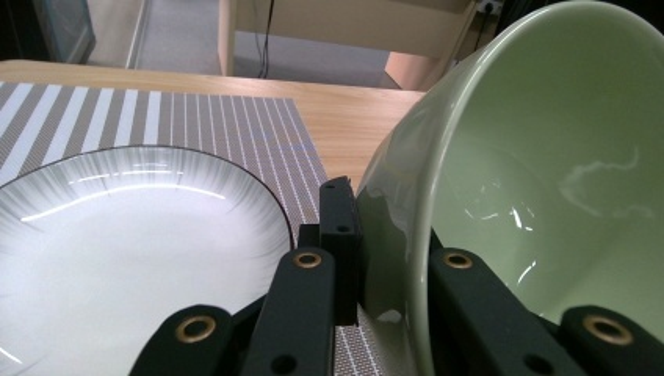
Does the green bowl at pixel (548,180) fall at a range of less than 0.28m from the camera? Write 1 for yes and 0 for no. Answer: 1
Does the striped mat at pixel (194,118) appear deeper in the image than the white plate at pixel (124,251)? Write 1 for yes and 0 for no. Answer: 1
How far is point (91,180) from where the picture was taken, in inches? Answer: 9.4
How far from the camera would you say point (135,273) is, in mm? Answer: 209
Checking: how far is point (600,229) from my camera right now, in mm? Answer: 159
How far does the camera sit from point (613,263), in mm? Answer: 153
